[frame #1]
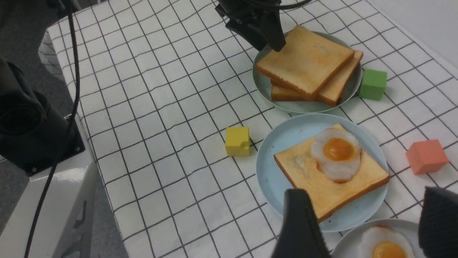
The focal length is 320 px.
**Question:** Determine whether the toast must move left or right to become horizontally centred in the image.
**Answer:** left

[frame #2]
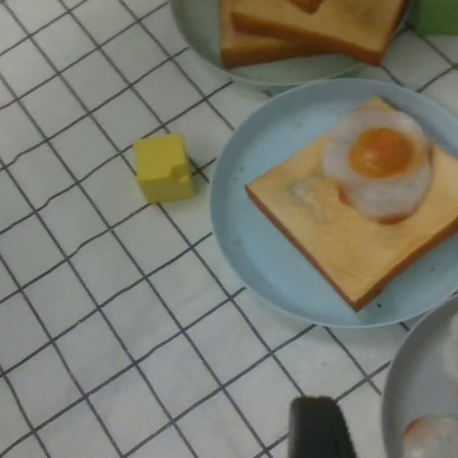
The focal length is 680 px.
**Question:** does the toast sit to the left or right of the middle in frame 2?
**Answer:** right

